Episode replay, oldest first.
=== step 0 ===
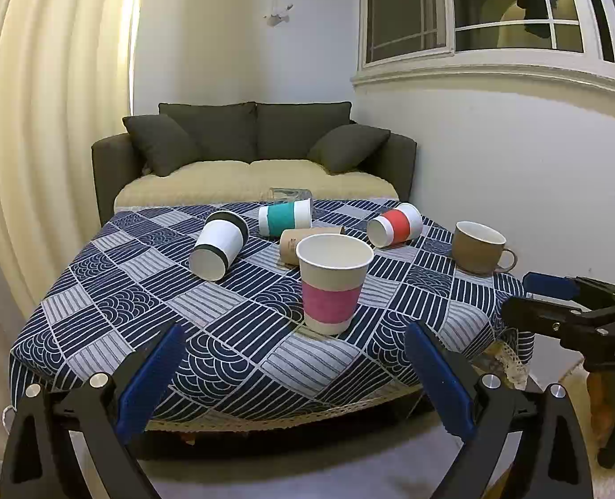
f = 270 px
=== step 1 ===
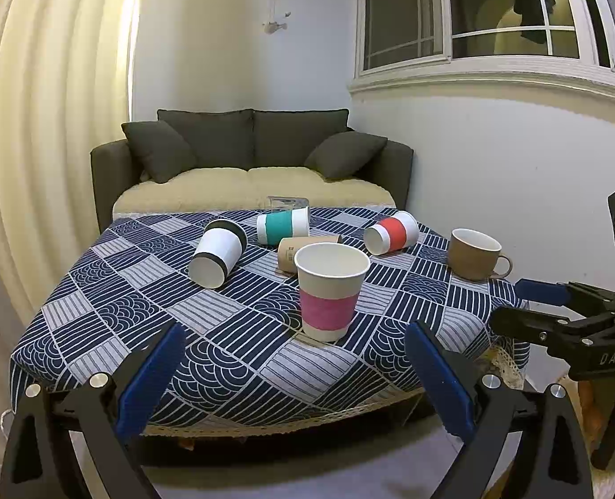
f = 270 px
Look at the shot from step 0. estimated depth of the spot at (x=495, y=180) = 28.0in
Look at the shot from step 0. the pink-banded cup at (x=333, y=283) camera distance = 9.7in
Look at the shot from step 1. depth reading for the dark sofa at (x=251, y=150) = 55.2in
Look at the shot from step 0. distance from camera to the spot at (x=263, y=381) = 9.4in
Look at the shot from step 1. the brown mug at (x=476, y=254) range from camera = 15.5in
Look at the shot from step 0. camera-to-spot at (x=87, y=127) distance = 34.9in
